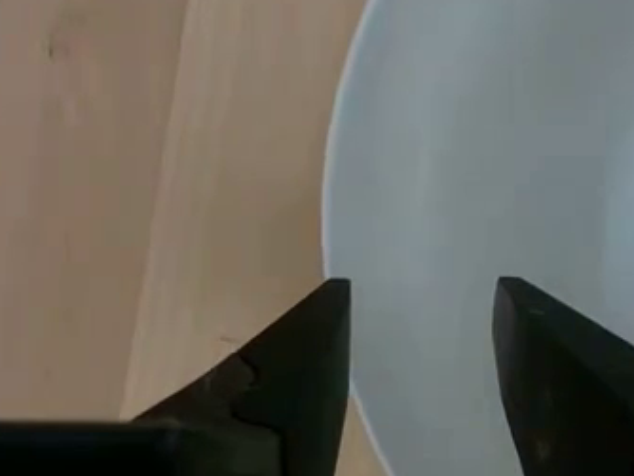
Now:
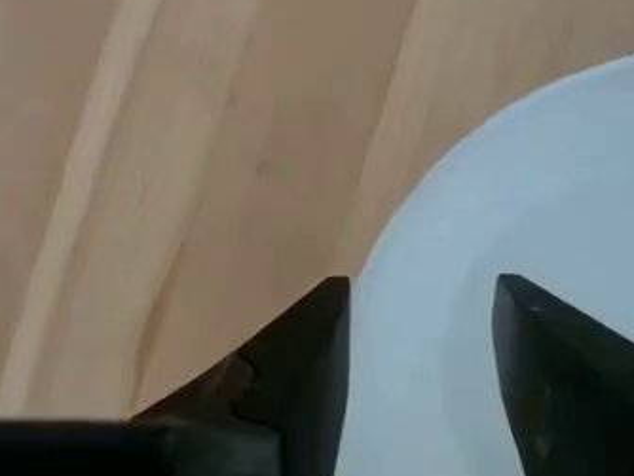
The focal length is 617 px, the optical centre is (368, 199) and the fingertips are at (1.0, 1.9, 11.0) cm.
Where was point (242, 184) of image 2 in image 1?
[36, 72]
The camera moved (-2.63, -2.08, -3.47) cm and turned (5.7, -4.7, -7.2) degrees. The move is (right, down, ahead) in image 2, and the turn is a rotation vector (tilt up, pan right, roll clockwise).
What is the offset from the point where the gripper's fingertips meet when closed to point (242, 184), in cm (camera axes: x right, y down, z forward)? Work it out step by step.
In image 1: (36, 72)
Lens distortion: small
Corrected for the turn = (36, 72) rotated by (-5.7, 4.7, 7.2) degrees = (117, 103)
Shift in x = 117 − 242 = -125 px
Pixels from centre = 117 − 368 = -251 px
Depth = (focal length × move right − pixels from centre × move ahead) ÷ shift = (617 × (-2.63) − (-251) × (-3.47)) ÷ (-125) = (-1622.71 − 870.97) ÷ (-125) = -2493.68 ÷ (-125) = 19.9 cm
Right of the camera = (x − centre x) × depth ÷ focal length = (242 − 368) × 19.9 ÷ 617 = -4.1 cm
Down from the camera = (y − centre y) × depth ÷ focal length = (184 − 199) × 19.9 ÷ 617 = -0.5 cm
From the fingertips = (right, down, depth) − fingertips = (-4.1, -0.5, 19.9) − (1.0, 1.9, 11.0) = (-5.1, -2.4, 8.9) cm
Between the fingers? no
